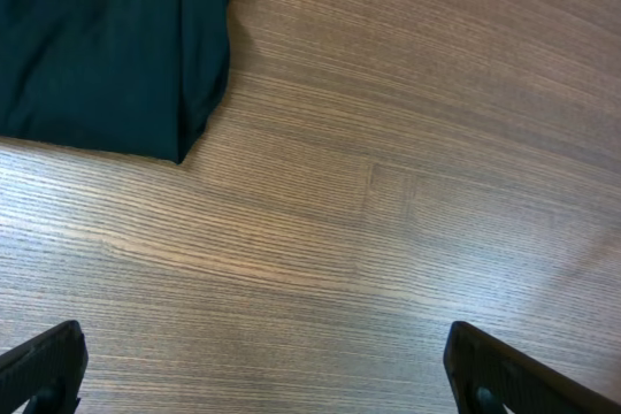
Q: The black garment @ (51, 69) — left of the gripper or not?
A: yes
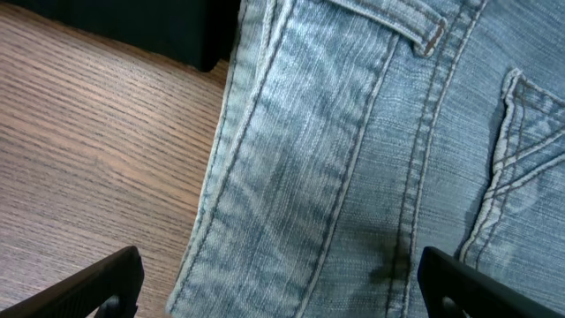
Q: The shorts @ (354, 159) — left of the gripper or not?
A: no
